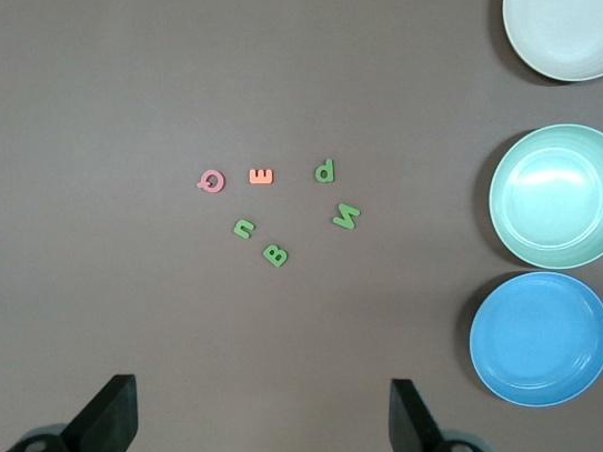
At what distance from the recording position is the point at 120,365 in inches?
25.37

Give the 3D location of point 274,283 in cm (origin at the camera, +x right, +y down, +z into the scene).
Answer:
(-4.0, 8.5, 63.5)

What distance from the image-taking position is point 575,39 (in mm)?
604

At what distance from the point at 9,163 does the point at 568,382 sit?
2.882 ft

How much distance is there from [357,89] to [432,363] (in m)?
0.416

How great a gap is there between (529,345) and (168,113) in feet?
2.042

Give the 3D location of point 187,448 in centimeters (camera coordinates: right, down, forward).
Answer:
(-17.8, 34.5, 65.3)

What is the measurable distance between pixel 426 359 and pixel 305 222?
272 mm

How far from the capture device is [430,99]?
0.615 m

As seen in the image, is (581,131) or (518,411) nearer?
(581,131)

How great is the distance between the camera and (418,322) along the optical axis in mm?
636

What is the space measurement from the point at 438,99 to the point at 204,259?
0.406m

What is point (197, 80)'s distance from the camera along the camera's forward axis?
616mm

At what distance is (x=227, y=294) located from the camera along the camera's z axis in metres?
0.636

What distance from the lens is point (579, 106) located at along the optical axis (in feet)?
2.013

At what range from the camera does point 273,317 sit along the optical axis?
2.093 feet

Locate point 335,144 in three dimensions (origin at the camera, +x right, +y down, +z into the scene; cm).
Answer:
(4.9, -11.6, 62.1)

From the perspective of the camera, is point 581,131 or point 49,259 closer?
point 581,131

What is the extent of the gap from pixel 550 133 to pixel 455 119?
0.127 m

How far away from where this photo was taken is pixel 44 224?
2.070 ft

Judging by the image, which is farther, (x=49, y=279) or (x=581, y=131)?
(x=49, y=279)
